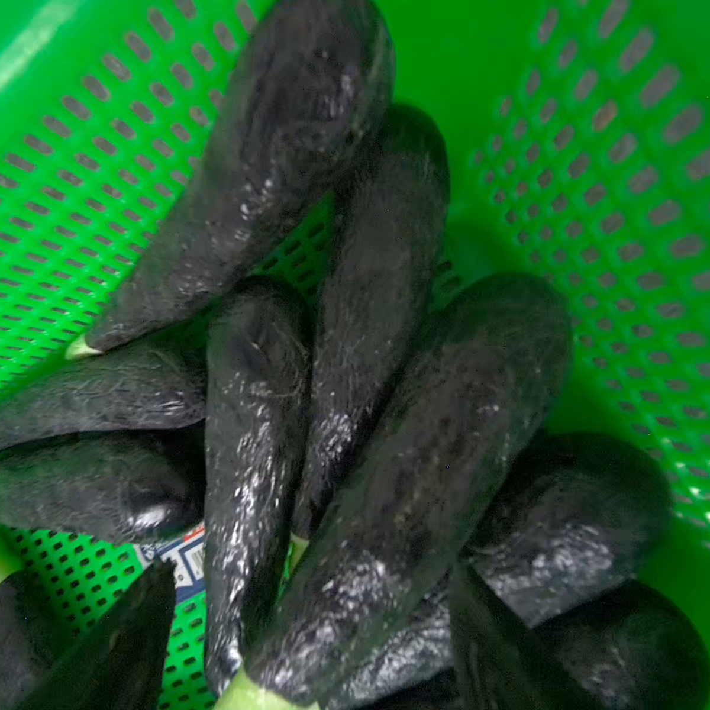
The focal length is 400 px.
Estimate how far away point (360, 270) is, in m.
0.109
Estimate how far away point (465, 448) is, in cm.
9.7
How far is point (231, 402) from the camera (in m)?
0.118
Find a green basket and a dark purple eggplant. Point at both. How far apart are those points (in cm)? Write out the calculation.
Green basket: at (677, 144), depth ≈ 7.7 cm
Dark purple eggplant: at (393, 198), depth ≈ 10.6 cm
Offset in the image plane ≈ 5.0 cm
Depth offset = 10.6 - 7.7 = 2.9 cm
Distance = √(offset in the image plane² + depth offset²) = √(5.0² + 2.9²) = 5.8 cm
